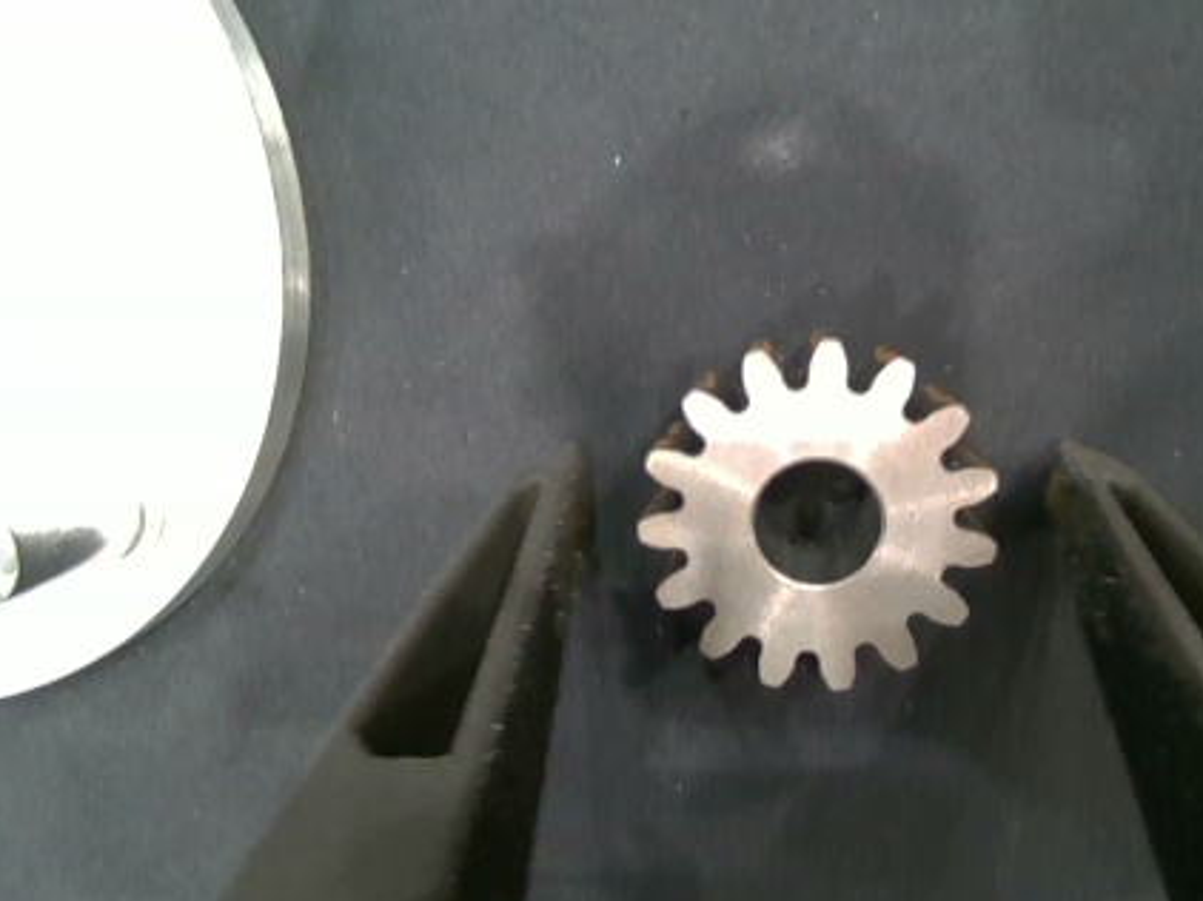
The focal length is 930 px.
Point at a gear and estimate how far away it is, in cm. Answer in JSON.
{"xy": [811, 429], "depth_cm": 11.4}
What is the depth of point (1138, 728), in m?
0.10
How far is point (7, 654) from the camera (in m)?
0.14
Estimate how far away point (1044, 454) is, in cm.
12.9
